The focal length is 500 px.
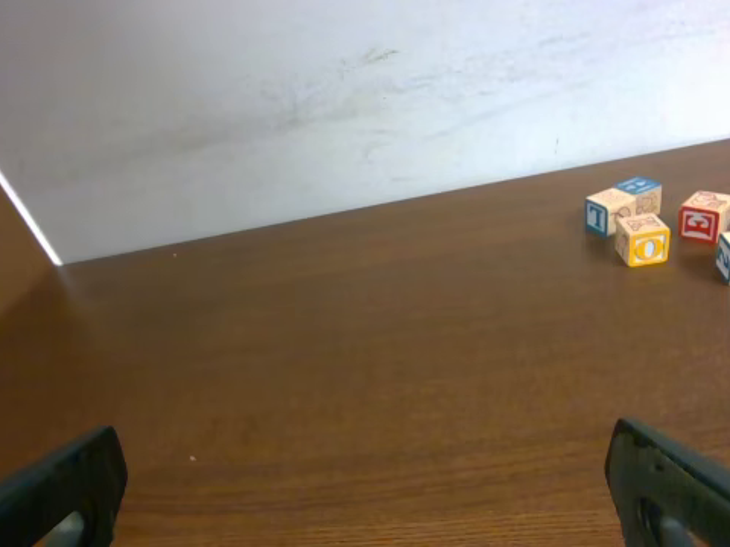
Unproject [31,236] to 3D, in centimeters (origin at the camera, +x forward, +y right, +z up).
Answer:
(67.7, -45.9, 5.1)

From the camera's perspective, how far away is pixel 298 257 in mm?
550

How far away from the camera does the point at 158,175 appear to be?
636 millimetres

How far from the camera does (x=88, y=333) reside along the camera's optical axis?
20.29 inches

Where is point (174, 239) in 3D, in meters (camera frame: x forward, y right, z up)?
(0.683, -0.264, 0.047)

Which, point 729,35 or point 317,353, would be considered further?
point 729,35

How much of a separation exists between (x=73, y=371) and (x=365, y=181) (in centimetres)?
37.9

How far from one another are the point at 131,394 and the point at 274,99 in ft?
1.173

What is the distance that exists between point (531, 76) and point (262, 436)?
46.3cm

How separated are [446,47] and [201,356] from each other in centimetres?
40.4

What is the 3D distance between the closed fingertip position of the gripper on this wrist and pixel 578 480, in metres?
0.207

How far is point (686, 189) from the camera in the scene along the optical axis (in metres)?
0.479

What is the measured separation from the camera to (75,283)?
640 mm

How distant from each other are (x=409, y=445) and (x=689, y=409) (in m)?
0.159

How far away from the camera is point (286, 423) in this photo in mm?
337

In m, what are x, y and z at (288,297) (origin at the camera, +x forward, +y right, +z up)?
(0.483, -0.075, -0.023)

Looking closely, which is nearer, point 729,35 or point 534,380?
point 534,380

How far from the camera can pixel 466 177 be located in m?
0.609

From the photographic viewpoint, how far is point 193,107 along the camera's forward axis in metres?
0.587

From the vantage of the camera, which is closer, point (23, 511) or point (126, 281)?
point (23, 511)

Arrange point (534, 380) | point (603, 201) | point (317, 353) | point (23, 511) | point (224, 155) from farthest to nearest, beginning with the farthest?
point (224, 155), point (603, 201), point (317, 353), point (534, 380), point (23, 511)

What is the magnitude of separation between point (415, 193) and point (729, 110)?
0.362m

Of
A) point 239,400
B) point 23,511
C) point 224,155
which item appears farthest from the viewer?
point 224,155

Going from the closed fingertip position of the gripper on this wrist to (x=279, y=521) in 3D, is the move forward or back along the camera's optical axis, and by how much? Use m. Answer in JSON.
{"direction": "forward", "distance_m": 0.178}

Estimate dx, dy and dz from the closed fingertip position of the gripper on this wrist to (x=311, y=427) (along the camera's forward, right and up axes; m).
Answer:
(0.234, -0.036, -0.069)

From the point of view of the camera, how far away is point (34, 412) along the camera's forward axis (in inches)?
16.38

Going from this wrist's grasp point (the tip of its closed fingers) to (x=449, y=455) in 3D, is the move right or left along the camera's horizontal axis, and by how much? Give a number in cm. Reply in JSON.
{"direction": "right", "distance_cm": 4.9}
